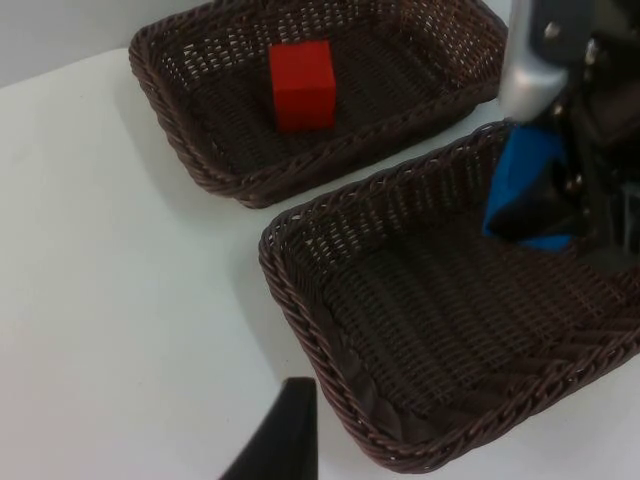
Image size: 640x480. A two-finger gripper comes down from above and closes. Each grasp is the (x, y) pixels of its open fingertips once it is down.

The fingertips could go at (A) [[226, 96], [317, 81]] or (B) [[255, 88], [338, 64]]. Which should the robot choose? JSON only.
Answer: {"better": "B", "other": "finger_hits_object"}

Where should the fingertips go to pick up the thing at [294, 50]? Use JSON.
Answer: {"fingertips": [[259, 95], [343, 89]]}

